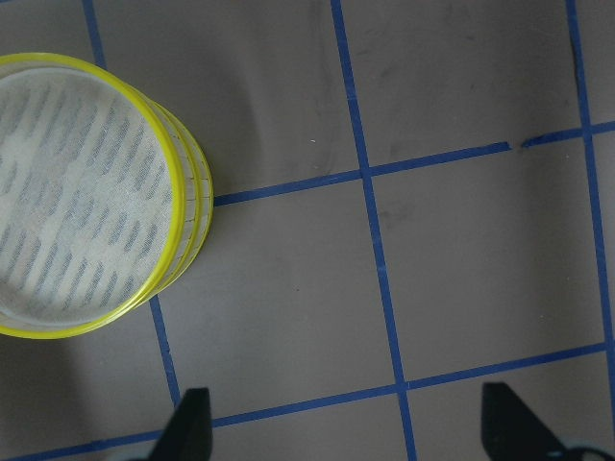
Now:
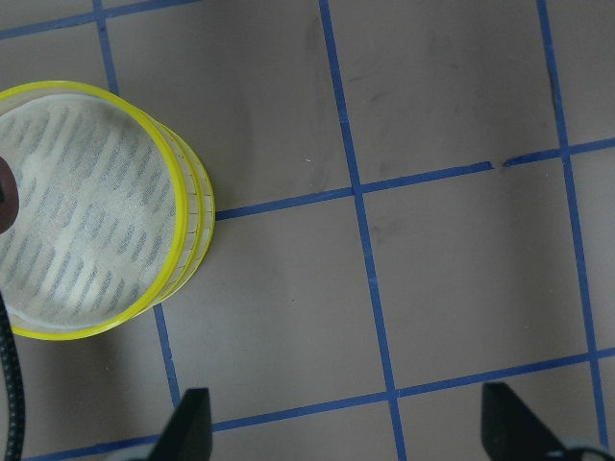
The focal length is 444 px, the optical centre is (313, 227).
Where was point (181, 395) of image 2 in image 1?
[180, 391]
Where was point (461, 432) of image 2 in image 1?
[473, 425]
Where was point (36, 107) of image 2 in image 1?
[13, 82]
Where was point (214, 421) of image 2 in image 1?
[215, 416]
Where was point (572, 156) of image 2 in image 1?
[594, 135]
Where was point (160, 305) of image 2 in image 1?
[157, 298]
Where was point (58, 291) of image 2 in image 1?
[45, 285]
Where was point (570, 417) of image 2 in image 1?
[584, 408]
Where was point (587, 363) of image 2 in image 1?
[604, 353]
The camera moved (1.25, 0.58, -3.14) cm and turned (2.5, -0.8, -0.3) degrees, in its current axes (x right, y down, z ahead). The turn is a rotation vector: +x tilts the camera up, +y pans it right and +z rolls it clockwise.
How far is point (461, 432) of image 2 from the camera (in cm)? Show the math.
In image 1: (473, 425)
Lens distortion: small
Without the rotation = (473, 425) rotated by (-2.5, 0.8, 0.3) degrees = (482, 451)
Shift in x = 482 - 461 = 21 px
Pixels from centre = 482 - 313 = 169 px
Depth = (focal length * move right - pixels from centre * move ahead) / shift = (444 * 1.25 - 169 * (-3.14)) / 21 = (555 - (-530.66)) / 21 = 1085.66 / 21 = 51.7 cm
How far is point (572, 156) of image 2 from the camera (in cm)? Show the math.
In image 1: (594, 135)
Lens distortion: small
Without the rotation = (594, 135) rotated by (-2.5, 0.8, 0.3) degrees = (601, 156)
Shift in x = 601 - 572 = 29 px
Pixels from centre = 601 - 313 = 288 px
Depth = (focal length * move right - pixels from centre * move ahead) / shift = (444 * 1.25 - 288 * (-3.14)) / 29 = (555 - (-904.32)) / 29 = 1459.32 / 29 = 50.3 cm
